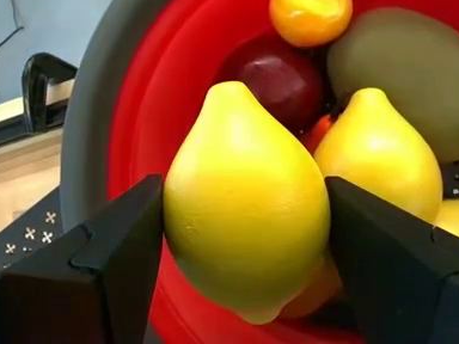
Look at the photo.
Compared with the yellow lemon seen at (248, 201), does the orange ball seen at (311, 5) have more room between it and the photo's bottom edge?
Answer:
yes
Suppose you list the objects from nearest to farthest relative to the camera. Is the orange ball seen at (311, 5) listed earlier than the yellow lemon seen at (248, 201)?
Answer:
no
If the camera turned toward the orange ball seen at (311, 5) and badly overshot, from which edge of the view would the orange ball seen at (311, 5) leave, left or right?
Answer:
left
